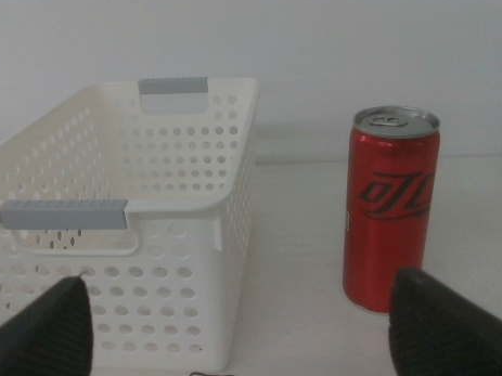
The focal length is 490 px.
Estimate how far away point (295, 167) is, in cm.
63.9
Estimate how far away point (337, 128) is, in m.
0.63
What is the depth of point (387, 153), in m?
0.30
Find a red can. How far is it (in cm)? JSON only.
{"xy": [395, 135], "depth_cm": 30.2}
